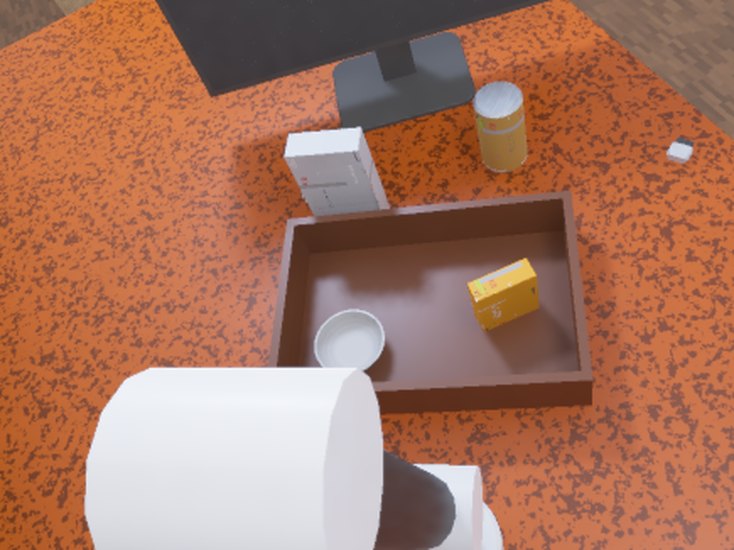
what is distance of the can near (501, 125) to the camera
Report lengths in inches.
38.2 inches
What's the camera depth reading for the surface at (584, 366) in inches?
31.4 inches
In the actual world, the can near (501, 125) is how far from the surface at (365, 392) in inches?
28.7 inches
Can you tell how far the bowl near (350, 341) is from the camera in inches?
38.0 inches
